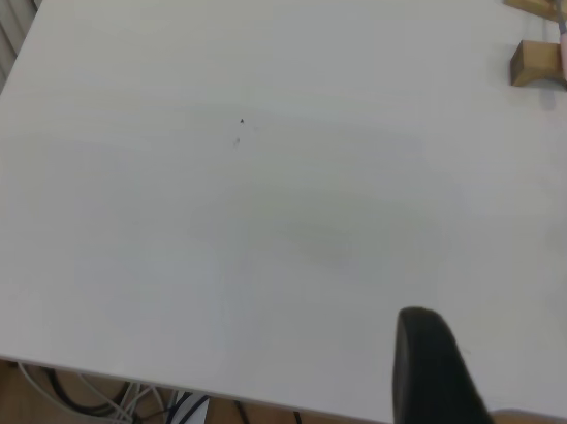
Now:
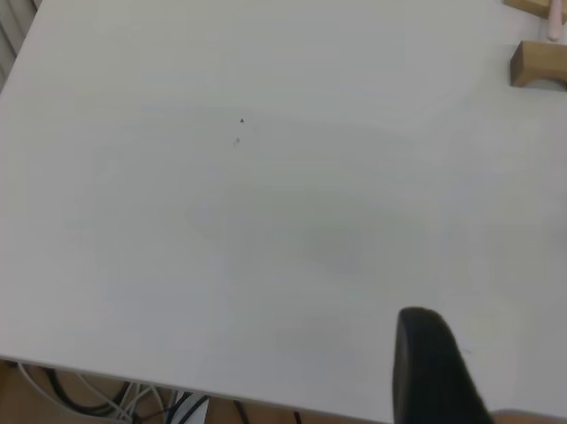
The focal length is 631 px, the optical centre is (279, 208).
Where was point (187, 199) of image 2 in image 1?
[187, 199]
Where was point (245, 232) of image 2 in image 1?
[244, 232]
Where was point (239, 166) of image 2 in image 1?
[238, 166]
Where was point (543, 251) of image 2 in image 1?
[543, 251]
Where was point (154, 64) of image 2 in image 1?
[154, 64]
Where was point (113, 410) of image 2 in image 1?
[113, 410]
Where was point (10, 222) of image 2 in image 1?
[10, 222]
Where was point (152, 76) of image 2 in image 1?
[151, 76]
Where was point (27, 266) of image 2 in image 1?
[26, 266]
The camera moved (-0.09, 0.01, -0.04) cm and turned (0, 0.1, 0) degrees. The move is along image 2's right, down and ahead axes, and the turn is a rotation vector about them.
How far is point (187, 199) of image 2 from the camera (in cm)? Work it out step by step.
Match in image 1: (187, 199)
Lens distortion: small
Without the rotation = (187, 199) rotated by (0, -0.1, 0) degrees = (186, 199)
Parallax in x = 186 − 187 = -1 px, too small to triangulate
Estimated depth ≈ 52.9 cm
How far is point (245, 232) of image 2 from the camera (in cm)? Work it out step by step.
Match in image 1: (244, 232)
Lens distortion: small
Without the rotation = (244, 232) rotated by (0, -0.1, 0) degrees = (243, 232)
Parallax in x = 243 − 245 = -2 px, too small to triangulate
Estimated depth ≈ 51.6 cm
